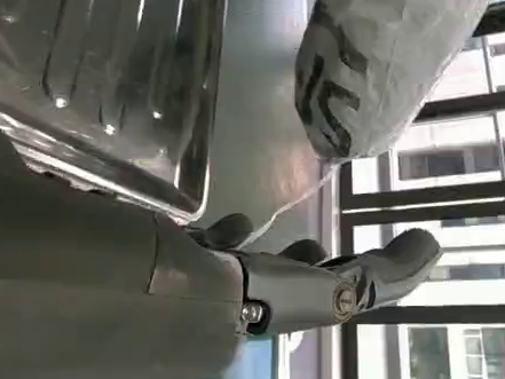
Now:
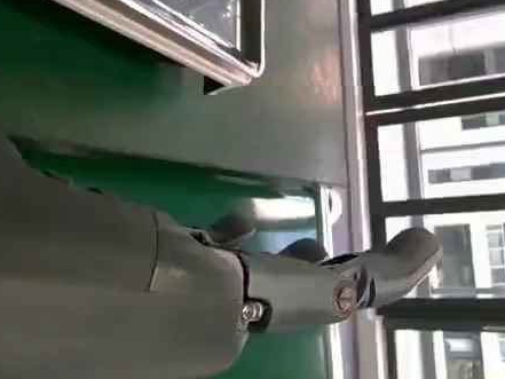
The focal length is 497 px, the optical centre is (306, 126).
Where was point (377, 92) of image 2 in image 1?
[354, 188]
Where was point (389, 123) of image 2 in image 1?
[366, 223]
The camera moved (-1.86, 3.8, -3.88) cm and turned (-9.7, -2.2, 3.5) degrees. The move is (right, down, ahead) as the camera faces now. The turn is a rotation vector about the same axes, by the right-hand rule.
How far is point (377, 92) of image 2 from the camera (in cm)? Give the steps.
Match in image 1: (354, 188)
Lens distortion: small
Without the rotation = (354, 188) rotated by (9.7, 2.2, -3.5) degrees = (374, 100)
Parallax in y = 100 - 92 = 8 px, too small to triangulate
Estimated depth: about 358.1 cm
